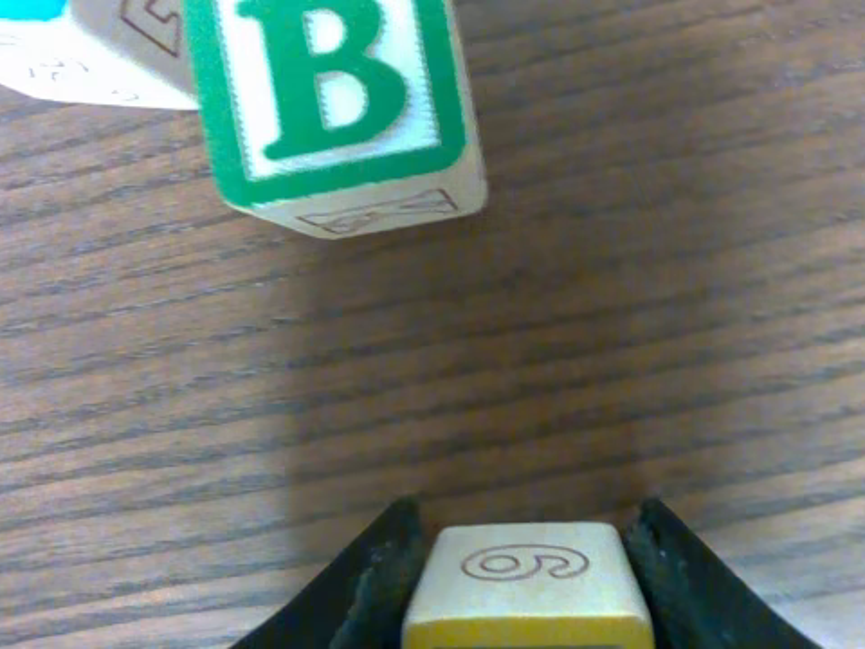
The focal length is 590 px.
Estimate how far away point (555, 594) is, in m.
0.070
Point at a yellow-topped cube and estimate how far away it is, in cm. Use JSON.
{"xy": [528, 586], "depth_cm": 7.2}
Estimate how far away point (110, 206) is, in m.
0.098
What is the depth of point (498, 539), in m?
0.086
